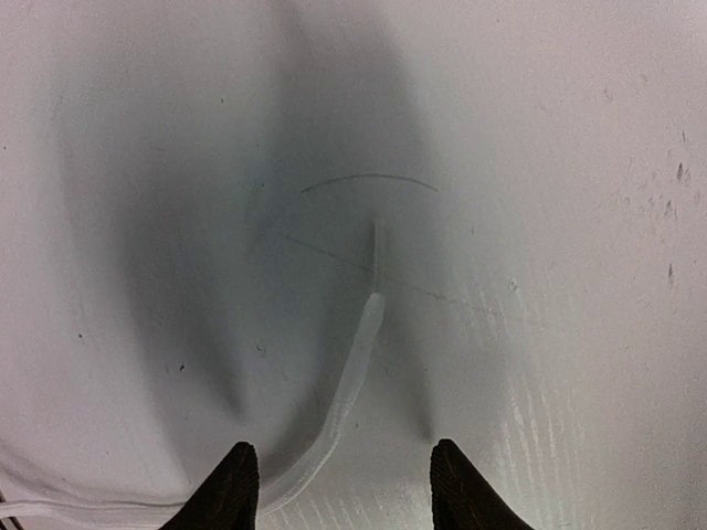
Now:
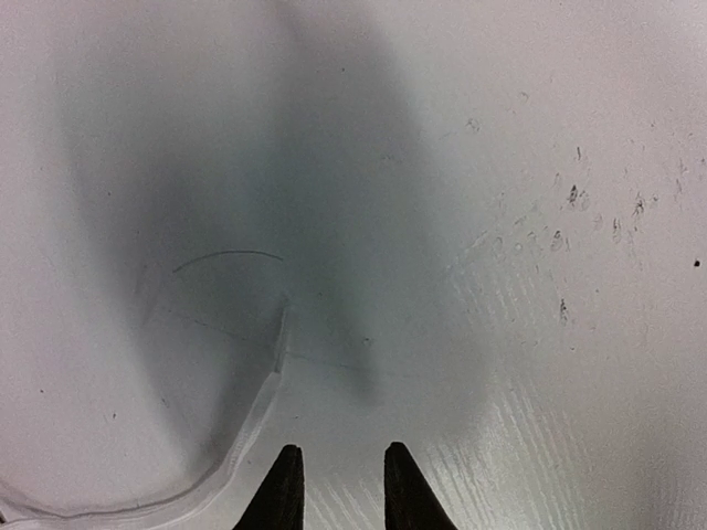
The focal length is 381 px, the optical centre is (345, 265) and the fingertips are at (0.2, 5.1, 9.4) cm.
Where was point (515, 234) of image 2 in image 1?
[639, 198]
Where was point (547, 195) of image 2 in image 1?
[662, 169]
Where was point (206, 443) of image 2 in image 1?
[306, 400]
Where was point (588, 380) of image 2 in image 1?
[682, 346]
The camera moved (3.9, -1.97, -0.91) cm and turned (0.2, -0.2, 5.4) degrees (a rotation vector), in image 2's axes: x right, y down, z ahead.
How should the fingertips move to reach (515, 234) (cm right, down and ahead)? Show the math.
In image 1: (639, 198)
Lens distortion: too large to triangulate
Depth ≈ 9.9 cm
Right of the camera ≈ 4.7 cm
Down from the camera ≈ -0.9 cm
Offset = (right, down, depth) - fingertips = (4.7, -0.9, 9.9) - (0.2, 5.1, 9.4) = (4.5, -6.0, 0.5) cm
Between the fingers? no
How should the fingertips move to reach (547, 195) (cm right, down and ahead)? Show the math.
In image 1: (662, 169)
Lens distortion: too large to triangulate
Depth ≈ 9.7 cm
Right of the camera ≈ 5.8 cm
Down from the camera ≈ -2.0 cm
Offset = (right, down, depth) - fingertips = (5.8, -2.0, 9.7) - (0.2, 5.1, 9.4) = (5.6, -7.1, 0.3) cm
Between the fingers? no
